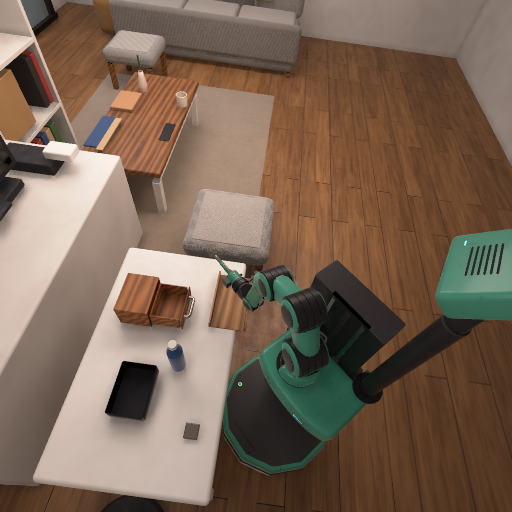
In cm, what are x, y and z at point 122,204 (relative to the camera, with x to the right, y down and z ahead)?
(-83.3, -32.2, 208.8)

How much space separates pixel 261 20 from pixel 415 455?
4.19 metres

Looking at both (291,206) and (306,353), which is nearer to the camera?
(306,353)

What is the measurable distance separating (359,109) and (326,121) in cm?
51.4

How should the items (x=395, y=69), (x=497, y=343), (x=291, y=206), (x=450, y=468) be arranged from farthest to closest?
(x=395, y=69), (x=291, y=206), (x=497, y=343), (x=450, y=468)

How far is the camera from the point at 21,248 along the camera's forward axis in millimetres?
1535

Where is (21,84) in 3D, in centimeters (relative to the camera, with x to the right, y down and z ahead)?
(-160.6, -117.5, 229.1)

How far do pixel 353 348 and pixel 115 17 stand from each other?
176.22 inches

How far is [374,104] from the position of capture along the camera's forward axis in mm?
3928

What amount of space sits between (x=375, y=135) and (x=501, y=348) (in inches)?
92.32

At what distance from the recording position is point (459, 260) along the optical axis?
0.53 metres

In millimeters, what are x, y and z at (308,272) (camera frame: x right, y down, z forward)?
(387, 122, 2467)

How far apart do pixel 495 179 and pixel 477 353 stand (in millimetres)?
1991

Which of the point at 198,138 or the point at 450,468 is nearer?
the point at 450,468

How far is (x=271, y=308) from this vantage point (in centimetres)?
227.0

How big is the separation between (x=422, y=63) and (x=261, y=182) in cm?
349.4

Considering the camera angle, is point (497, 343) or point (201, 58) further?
point (201, 58)

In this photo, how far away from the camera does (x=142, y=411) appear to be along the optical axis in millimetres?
1186

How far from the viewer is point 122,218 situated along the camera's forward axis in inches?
83.41

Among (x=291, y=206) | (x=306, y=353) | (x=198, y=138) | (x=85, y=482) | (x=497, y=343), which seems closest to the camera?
(x=306, y=353)

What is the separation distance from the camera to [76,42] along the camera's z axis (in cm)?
417.1

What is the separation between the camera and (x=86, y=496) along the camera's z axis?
1604 millimetres

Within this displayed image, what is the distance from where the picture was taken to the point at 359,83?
13.744 ft
